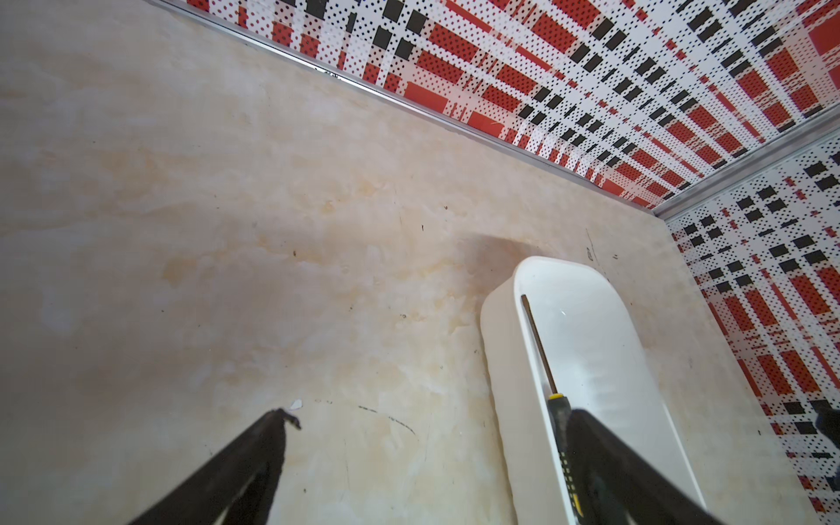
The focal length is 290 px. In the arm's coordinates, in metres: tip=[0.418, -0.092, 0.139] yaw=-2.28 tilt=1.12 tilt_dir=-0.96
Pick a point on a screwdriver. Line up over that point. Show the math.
Screwdriver: at (540, 345)
Spot straight below the gripper: (331, 447)
Gap right in the picture ~ 0.202 m
Gap up in the picture ~ 0.089 m
Picture right, in the arm's axes = (cos(yaw), sin(yaw)) = (cos(-2.28), sin(-2.28)) = (-0.651, -0.759)
Picture up, in the arm's axes = (-sin(yaw), cos(yaw)) = (0.759, -0.651)
Move = gap right * picture right + gap up * picture up = 0.202 * (-0.651, -0.759) + 0.089 * (0.759, -0.651) = (-0.064, -0.211) m
Goal = tip + move = (0.418, -0.092) + (-0.064, -0.211) = (0.354, -0.303) m
Distance to move = sqrt((-0.064)**2 + (-0.211)**2) = 0.220 m
Lined up to begin with (within 0.02 m)? 0.220 >= 0.02, so no
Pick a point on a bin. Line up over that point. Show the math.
Bin: at (495, 345)
Spot straight below the gripper: (331, 447)
Gap right in the picture ~ 0.126 m
Gap up in the picture ~ 0.073 m
Picture right, in the arm's axes = (cos(yaw), sin(yaw)) = (cos(-2.28), sin(-2.28)) = (-0.651, -0.759)
Picture up, in the arm's axes = (-sin(yaw), cos(yaw)) = (0.759, -0.651)
Move = gap right * picture right + gap up * picture up = 0.126 * (-0.651, -0.759) + 0.073 * (0.759, -0.651) = (-0.027, -0.143) m
Goal = tip + move = (0.418, -0.092) + (-0.027, -0.143) = (0.391, -0.235) m
Distance to move = sqrt((-0.027)**2 + (-0.143)**2) = 0.146 m
Lined up to begin with (within 0.02 m)? 0.146 >= 0.02, so no
